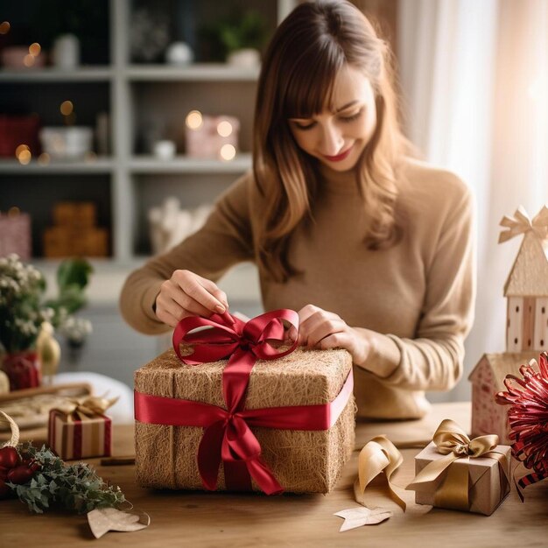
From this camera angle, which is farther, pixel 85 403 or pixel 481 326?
pixel 481 326

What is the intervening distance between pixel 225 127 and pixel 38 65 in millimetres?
915

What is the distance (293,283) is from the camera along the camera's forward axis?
1537 millimetres

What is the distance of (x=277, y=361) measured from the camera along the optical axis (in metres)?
1.00

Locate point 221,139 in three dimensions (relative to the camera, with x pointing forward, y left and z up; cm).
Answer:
(347, 24, 61)

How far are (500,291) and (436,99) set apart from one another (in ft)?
2.44

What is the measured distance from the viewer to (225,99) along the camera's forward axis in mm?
3670

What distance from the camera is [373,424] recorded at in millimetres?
1324

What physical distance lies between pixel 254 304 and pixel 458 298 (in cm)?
202

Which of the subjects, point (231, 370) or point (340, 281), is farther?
point (340, 281)

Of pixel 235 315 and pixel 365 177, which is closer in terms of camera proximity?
pixel 235 315

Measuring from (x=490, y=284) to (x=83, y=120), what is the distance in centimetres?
226

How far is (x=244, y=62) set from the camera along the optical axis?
3395 mm

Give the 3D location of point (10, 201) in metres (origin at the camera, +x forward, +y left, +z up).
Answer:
(3.76, 1.31, 0.36)

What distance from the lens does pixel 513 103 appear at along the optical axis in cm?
217

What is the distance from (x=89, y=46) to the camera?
362 cm

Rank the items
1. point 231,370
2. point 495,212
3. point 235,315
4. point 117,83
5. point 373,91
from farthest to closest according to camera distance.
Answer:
1. point 117,83
2. point 495,212
3. point 373,91
4. point 235,315
5. point 231,370

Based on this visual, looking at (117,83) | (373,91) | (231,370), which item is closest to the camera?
(231,370)

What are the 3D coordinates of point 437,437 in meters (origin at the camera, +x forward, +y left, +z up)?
(1.00, -0.21, -0.21)

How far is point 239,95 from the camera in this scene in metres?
3.66

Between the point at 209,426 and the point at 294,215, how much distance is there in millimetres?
648

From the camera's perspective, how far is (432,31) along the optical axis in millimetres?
2648

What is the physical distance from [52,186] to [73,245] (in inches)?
15.7
